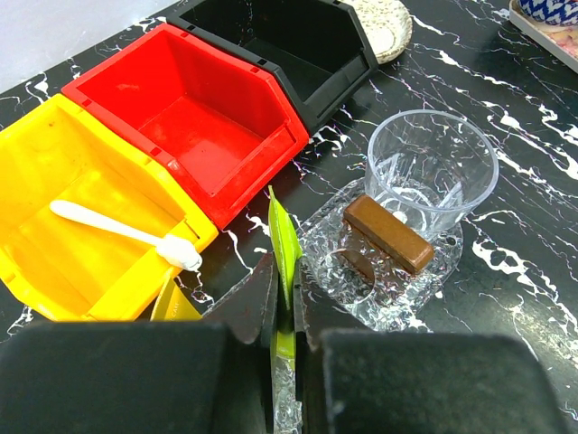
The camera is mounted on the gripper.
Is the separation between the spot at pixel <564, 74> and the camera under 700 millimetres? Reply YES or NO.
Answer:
YES.
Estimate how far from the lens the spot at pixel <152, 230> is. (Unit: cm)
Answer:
It's 31.6 centimetres away.
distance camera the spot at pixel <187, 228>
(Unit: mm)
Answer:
The camera is 271 millimetres from the spot at pixel <187, 228>.
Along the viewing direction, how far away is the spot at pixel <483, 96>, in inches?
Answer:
That's 15.0 inches.
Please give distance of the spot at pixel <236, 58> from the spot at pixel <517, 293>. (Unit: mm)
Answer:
That's roughly 307 millimetres.
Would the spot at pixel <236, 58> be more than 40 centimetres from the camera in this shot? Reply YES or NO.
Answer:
NO.
